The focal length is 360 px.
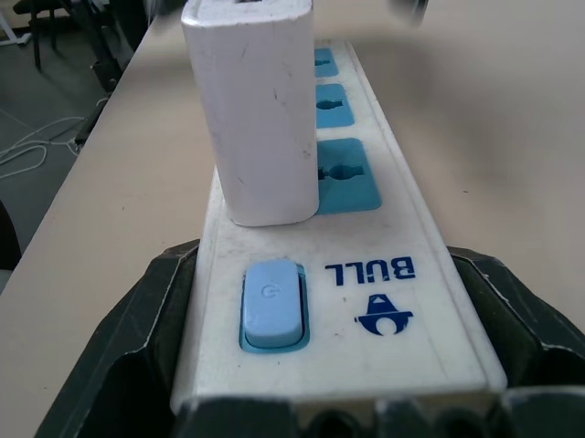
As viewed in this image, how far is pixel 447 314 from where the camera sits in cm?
6.6

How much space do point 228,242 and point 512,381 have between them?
6.1cm

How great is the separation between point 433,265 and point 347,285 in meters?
0.02

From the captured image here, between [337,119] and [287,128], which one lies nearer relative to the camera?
[287,128]

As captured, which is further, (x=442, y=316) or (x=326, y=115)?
(x=326, y=115)

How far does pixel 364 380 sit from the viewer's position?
60 mm

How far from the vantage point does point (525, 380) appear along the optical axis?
6.1 centimetres

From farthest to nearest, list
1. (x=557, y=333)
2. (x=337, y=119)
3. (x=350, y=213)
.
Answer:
(x=337, y=119) → (x=350, y=213) → (x=557, y=333)

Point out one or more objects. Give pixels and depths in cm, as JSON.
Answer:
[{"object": "white charger", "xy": [261, 119], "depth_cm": 6.9}]

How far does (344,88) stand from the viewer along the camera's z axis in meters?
0.13

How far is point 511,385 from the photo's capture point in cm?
6.4

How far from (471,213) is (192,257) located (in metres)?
0.11

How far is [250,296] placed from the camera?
68 millimetres

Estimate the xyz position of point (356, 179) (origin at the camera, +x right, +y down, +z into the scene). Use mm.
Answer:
(18, -10, 93)

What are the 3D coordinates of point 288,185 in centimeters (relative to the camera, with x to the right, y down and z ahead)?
(0.0, -0.7, 7.8)

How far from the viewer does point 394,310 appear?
0.07 metres

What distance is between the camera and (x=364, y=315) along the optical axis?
0.222 feet

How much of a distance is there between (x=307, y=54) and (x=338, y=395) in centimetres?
6.0
